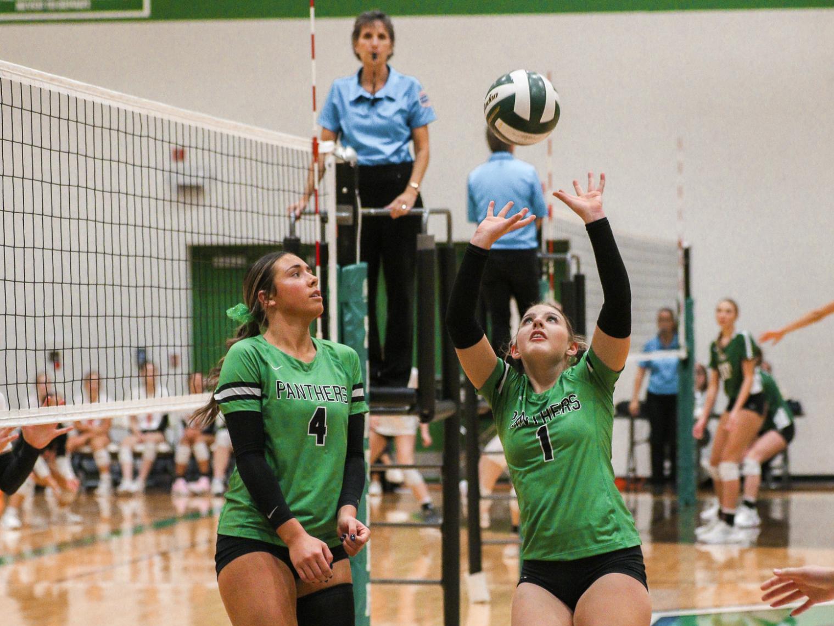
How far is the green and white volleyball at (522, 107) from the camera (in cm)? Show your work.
Endpoints: (484, 109), (560, 109)
Actual span ≈ 27.2 cm
Span in pixels = 560 - 484 = 76 px
Focal length ≈ 2190 px
Distance from the camera = focal length × actual span / span in pixels = 2190 × 27.2 / 76 = 783.8 cm
